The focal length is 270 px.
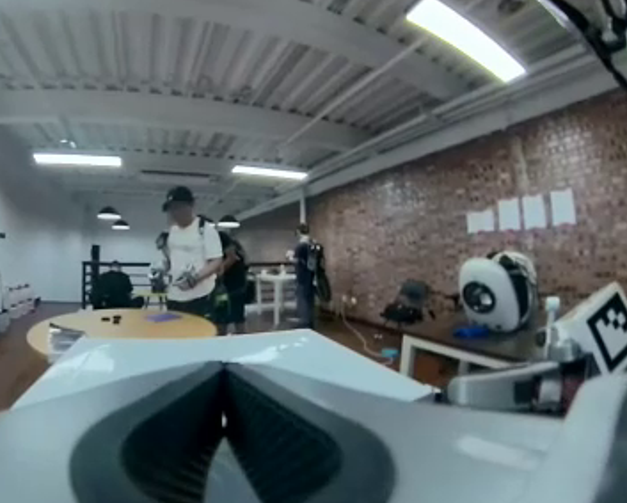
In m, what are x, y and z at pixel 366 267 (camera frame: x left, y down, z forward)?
(-0.798, 0.238, 4.194)

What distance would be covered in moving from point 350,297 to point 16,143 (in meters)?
5.69

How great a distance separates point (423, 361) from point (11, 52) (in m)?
4.84

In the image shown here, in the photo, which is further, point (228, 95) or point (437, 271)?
point (437, 271)

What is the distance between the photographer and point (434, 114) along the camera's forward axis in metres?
2.66

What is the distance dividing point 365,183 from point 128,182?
13.007ft

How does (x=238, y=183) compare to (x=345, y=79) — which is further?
(x=238, y=183)

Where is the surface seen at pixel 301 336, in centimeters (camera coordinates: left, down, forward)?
(1.8, 15.5, 48.8)

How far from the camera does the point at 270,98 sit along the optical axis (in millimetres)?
2779

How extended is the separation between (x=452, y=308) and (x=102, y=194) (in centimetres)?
551.6

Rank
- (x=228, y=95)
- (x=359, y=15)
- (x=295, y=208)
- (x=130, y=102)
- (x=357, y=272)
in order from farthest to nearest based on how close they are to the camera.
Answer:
1. (x=295, y=208)
2. (x=357, y=272)
3. (x=228, y=95)
4. (x=130, y=102)
5. (x=359, y=15)

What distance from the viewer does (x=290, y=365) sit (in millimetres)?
361

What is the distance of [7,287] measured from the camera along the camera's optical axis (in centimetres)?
217.7

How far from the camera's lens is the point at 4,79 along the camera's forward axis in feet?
3.68

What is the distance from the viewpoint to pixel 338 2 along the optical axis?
1574 mm

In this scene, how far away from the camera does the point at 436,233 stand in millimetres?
3272

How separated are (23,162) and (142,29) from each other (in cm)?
318.2

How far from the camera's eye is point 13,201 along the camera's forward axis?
2.23 meters

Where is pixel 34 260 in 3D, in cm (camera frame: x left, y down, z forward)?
(459.8, 24.3, 291.0)

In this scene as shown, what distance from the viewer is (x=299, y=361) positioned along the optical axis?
1.230 ft

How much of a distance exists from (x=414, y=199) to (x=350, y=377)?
11.519ft

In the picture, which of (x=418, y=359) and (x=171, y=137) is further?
(x=171, y=137)

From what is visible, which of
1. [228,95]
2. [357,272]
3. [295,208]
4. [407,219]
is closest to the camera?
[228,95]
